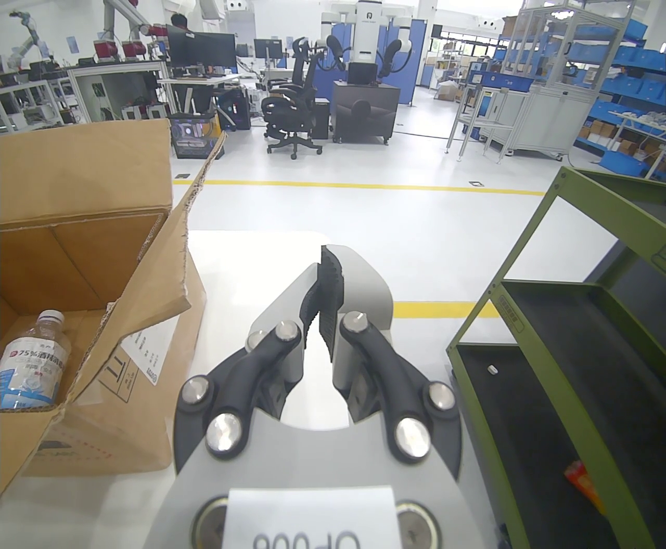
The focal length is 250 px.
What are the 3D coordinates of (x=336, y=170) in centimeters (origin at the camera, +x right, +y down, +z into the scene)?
(15.8, -98.7, 255.7)

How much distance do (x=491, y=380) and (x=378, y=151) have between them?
9.649ft

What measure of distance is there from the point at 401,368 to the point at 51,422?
0.190 metres

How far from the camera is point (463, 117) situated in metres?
3.104

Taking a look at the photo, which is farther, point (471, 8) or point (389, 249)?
point (471, 8)

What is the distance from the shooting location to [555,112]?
9.521ft

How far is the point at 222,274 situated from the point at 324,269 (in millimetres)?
383

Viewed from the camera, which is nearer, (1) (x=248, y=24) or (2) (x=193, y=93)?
(2) (x=193, y=93)

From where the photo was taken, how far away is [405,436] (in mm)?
57

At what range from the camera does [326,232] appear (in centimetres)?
169.9

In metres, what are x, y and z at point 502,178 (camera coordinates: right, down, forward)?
(1.989, -0.965, 2.581)

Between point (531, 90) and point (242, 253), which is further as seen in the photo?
point (531, 90)

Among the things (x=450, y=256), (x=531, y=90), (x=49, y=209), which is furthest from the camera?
(x=531, y=90)

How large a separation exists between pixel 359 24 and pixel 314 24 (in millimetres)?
2208

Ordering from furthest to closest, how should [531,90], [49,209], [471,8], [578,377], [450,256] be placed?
[471,8] > [531,90] > [450,256] > [578,377] > [49,209]

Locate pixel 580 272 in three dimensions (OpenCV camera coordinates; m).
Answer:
(1.639, 0.037, 1.428)

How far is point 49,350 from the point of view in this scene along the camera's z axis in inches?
10.57

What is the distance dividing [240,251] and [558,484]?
997 mm

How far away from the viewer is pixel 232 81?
10.658ft

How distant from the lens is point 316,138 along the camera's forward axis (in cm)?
332.5

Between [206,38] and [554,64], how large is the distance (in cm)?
423.4

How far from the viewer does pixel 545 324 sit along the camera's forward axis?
0.578 meters

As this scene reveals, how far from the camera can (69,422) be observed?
151 millimetres
